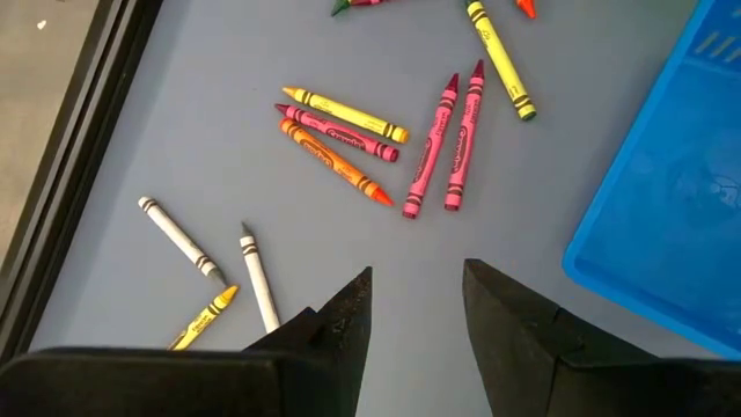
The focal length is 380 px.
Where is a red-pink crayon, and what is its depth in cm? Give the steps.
Position in the image: (433, 144)
Edges: (408, 217), (457, 75)
Apparent size = √((457 - 408)² + (217 - 75)²) = 150 px
Physical size ≈ 9.0 cm
Distance from the camera = focal length × physical size / apparent size = 380 × 9.0 / 150 = 22.8 cm
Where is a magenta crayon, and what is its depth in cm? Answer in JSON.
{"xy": [336, 131], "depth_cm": 23.6}
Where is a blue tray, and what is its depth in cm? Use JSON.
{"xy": [654, 248], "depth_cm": 19.4}
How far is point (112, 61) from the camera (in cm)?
27.1
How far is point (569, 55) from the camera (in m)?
0.215
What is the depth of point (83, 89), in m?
0.274
